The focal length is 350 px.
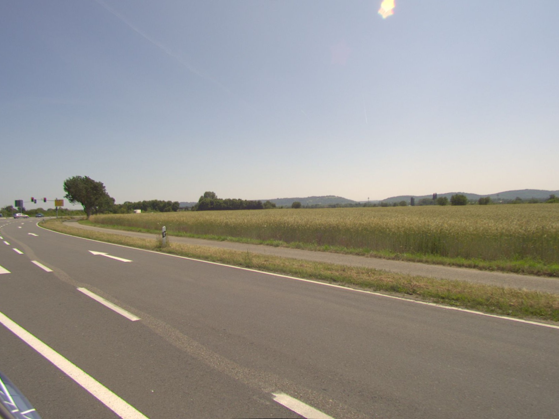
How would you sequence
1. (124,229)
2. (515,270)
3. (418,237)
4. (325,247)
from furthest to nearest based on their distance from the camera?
(124,229)
(325,247)
(418,237)
(515,270)

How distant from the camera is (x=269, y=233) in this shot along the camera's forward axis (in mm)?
20050

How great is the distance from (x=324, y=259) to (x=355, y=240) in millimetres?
4189

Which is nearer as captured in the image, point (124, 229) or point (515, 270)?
point (515, 270)

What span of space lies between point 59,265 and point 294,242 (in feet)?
36.0

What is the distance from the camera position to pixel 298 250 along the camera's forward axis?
15514mm

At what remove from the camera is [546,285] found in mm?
7761

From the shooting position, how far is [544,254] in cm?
1056

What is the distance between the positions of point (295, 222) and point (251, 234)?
3536mm

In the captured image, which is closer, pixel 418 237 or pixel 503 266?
pixel 503 266

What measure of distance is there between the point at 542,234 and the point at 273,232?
40.8 ft

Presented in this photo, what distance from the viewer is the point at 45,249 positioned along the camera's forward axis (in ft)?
52.5

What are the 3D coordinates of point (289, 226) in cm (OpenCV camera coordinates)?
(55, 88, 1917)

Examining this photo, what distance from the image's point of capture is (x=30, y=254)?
1394cm

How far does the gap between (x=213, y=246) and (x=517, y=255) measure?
42.4 ft

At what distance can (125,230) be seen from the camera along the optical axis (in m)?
34.4

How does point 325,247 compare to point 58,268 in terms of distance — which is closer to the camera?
point 58,268

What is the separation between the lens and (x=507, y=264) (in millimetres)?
9751

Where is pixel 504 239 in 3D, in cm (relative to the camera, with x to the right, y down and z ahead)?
(743, 97, 1161)

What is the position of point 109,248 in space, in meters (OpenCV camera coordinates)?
(-8.01, 1.81, 16.31)

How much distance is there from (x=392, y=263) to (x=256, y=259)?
4.28 metres

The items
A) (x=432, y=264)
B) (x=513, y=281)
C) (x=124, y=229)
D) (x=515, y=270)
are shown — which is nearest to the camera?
(x=513, y=281)

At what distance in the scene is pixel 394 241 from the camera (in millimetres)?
14299
